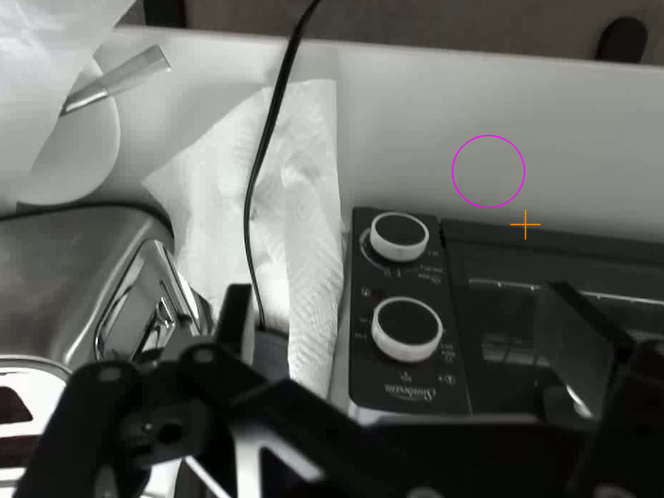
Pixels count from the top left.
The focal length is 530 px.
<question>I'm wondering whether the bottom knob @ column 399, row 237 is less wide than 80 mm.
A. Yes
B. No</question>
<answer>A</answer>
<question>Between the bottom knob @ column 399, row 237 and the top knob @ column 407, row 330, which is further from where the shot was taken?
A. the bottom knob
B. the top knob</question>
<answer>A</answer>
